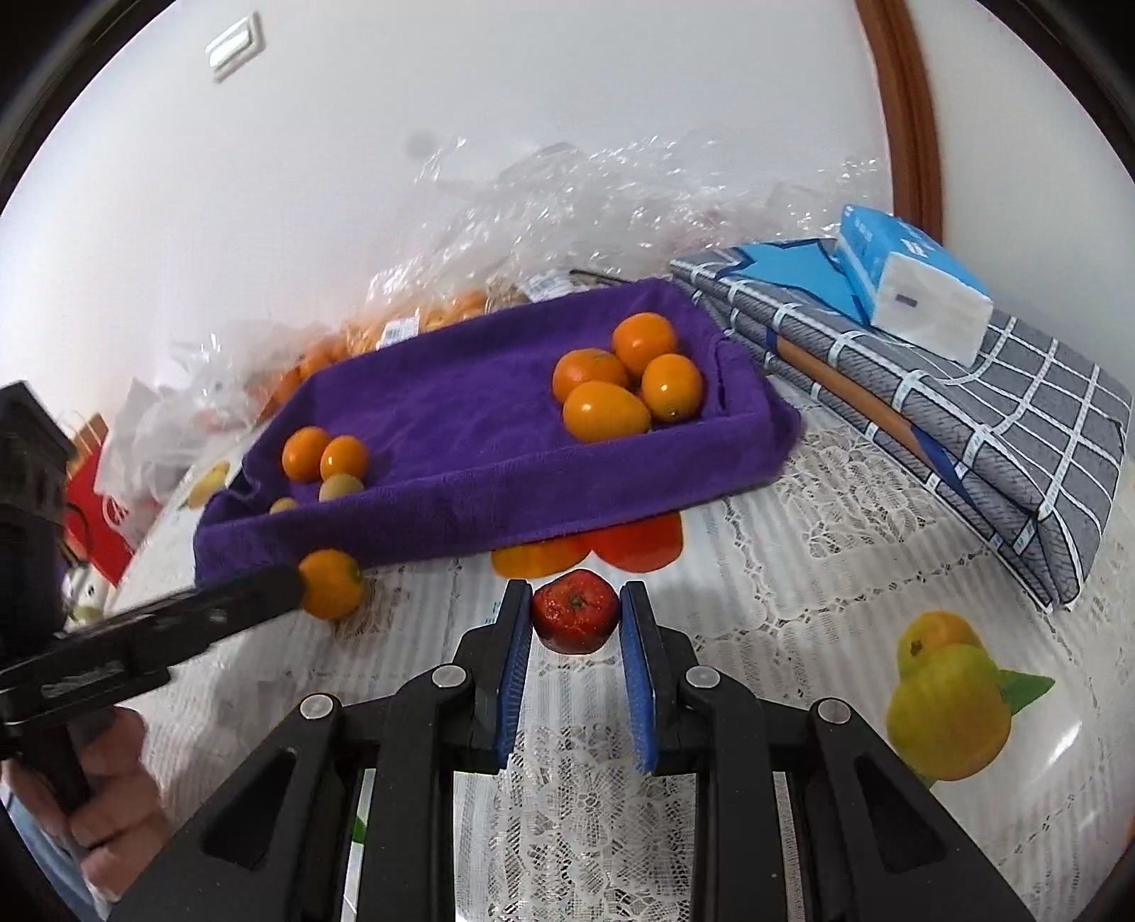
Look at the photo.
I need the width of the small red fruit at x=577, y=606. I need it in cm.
Close to 2.3 cm.
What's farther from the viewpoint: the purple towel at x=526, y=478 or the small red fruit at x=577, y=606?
The farther one is the purple towel.
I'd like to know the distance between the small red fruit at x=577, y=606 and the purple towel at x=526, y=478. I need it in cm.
I'd say 7.4 cm.
